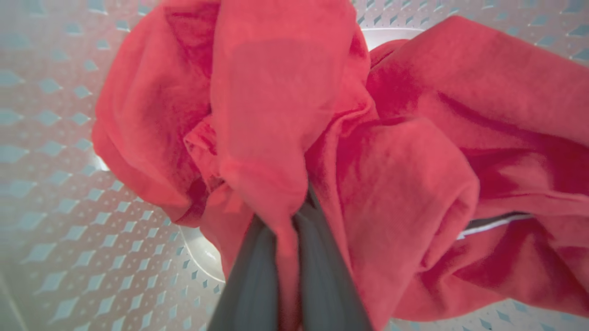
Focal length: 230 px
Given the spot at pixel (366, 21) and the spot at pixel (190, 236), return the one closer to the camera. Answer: spot at pixel (366, 21)
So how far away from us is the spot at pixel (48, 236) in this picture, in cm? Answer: 8.5
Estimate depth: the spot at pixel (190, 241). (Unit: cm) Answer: 17.4
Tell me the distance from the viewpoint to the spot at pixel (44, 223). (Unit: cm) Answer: 8.5
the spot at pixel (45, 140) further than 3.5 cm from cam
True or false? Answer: true
